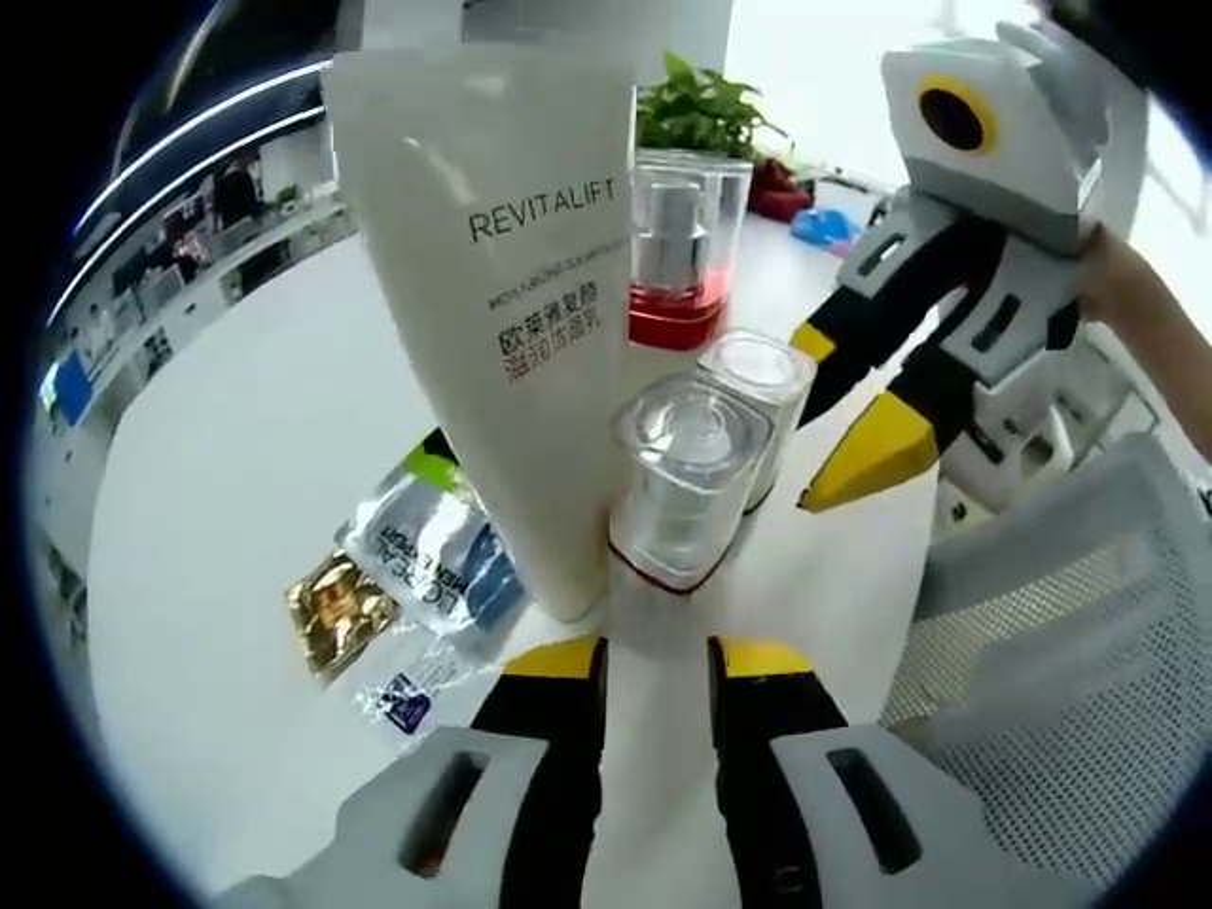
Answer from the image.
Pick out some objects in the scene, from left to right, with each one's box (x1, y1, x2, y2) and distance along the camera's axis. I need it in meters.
- gold foil packet: [286, 549, 398, 680]; 0.150 m
- white cosmetic tube: [324, 47, 633, 621]; 0.040 m
- small clear plastic packet: [331, 617, 500, 752]; 0.137 m
- silver green snack packet: [335, 430, 525, 650]; 0.185 m
- clear plastic bottle: [610, 373, 773, 593]; 0.071 m
- dark red object: [629, 271, 729, 352]; 0.095 m
- clear red container: [631, 150, 752, 350]; 0.081 m
- clear plastic bottle: [699, 328, 816, 511]; 0.091 m
- dark red object: [748, 159, 814, 222]; 0.668 m
- blue plastic bag: [790, 208, 862, 258]; 0.570 m

